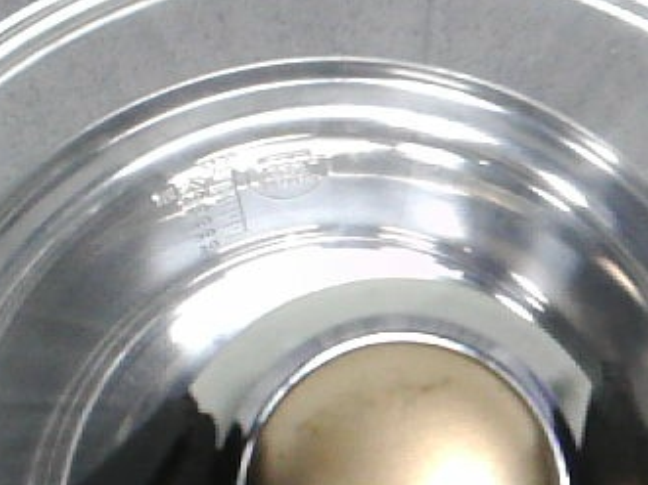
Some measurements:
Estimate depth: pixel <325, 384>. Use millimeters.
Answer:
about 116mm
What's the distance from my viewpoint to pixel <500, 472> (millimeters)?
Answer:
about 109mm
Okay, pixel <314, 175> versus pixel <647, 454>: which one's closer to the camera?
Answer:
pixel <647, 454>
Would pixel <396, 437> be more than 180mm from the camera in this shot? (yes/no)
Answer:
no
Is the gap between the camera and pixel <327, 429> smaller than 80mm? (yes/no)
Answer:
no
